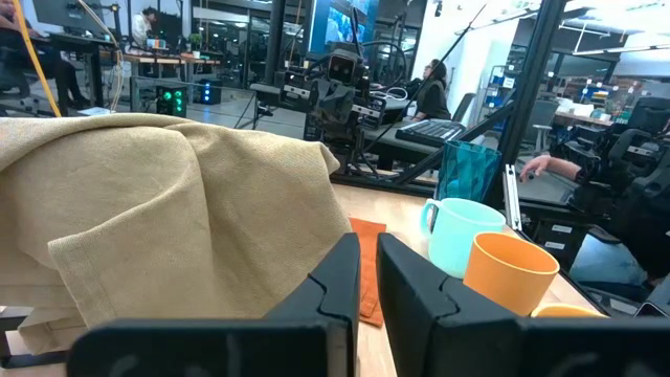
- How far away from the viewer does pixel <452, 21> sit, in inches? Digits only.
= 179.6
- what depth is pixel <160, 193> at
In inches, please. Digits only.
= 7.6
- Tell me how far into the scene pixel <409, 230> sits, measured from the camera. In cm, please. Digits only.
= 58.4
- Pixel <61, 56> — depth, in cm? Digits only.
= 327.3
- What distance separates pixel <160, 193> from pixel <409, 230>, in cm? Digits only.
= 45.7
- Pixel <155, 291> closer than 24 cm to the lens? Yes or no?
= Yes
